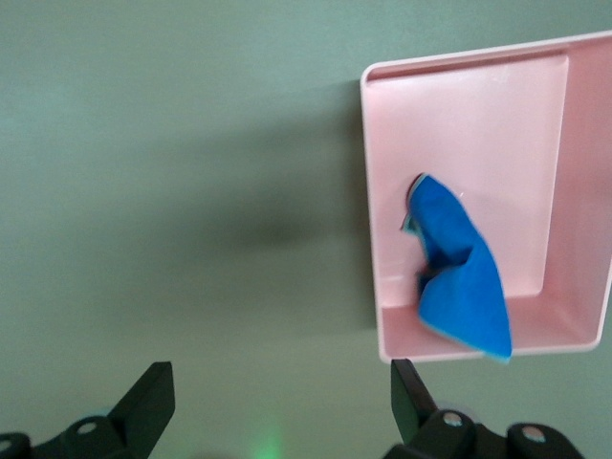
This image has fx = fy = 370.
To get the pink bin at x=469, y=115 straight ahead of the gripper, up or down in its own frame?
It's up.

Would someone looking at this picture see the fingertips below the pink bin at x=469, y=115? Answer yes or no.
Yes.

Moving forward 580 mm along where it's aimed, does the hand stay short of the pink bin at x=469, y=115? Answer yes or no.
No

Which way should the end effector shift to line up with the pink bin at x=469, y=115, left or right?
Right, judging by the image.

